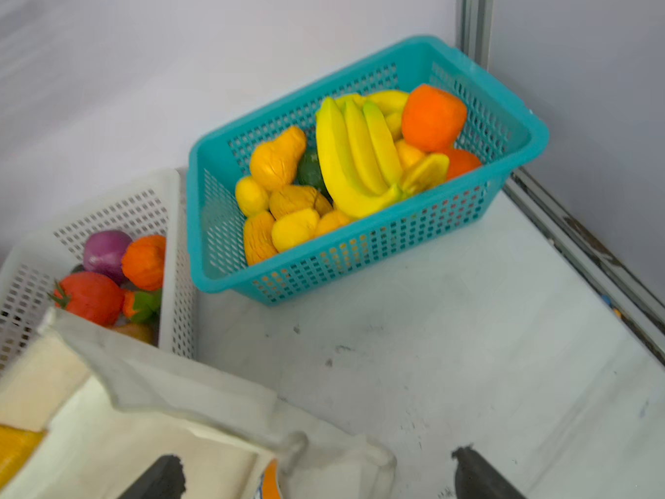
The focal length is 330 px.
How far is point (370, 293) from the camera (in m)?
0.376
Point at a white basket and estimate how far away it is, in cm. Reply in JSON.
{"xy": [144, 208], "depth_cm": 47.0}
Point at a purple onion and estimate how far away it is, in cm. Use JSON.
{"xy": [105, 247], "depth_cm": 44.2}
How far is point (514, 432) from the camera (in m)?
0.269
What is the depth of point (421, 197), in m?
0.288
